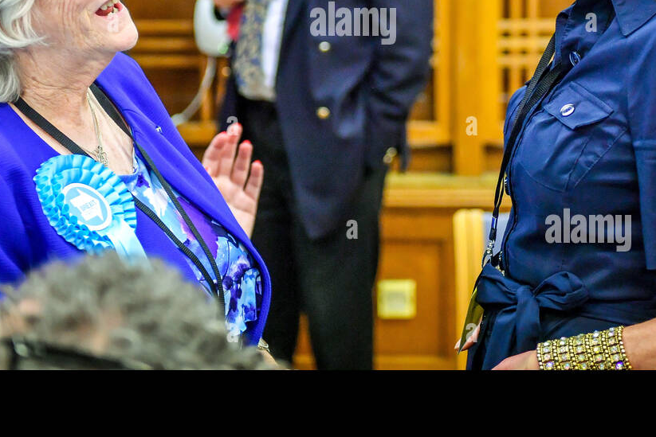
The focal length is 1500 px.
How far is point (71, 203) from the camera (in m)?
1.425
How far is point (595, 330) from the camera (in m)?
1.370
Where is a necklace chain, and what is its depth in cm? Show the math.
Position in the image: (97, 134)
Edge pixels: (88, 89), (104, 165)
Size in pixels = sqrt((104 - 88)^2 + (165 - 89)^2) = 78 px
Actual size ≈ 8.0 cm
Distance = focal length * actual size / size in pixels = 1500 * 8.0 / 78 = 153.8 cm
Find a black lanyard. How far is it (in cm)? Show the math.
Position in the image: (516, 125)
Edge pixels: (483, 264), (553, 37)
Size in pixels = sqrt((553 - 483)^2 + (264 - 37)^2) = 238 px
Actual size ≈ 23.3 cm
Distance = focal length * actual size / size in pixels = 1500 * 23.3 / 238 = 146.8 cm
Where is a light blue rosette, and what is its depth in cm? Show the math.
Position in the image: (88, 205)
Edge pixels: (43, 162), (144, 258)
Size in pixels = sqrt((144 - 43)^2 + (258 - 162)^2) = 139 px
Actual size ≈ 13.3 cm
Distance = focal length * actual size / size in pixels = 1500 * 13.3 / 139 = 143.5 cm
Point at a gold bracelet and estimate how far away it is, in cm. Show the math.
Position in the image: (585, 351)
Edge pixels: (536, 355), (626, 349)
Size in pixels = sqrt((626 - 536)^2 + (355 - 349)^2) = 90 px
Actual size ≈ 8.1 cm
Distance = focal length * actual size / size in pixels = 1500 * 8.1 / 90 = 135.0 cm
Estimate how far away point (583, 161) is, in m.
1.350
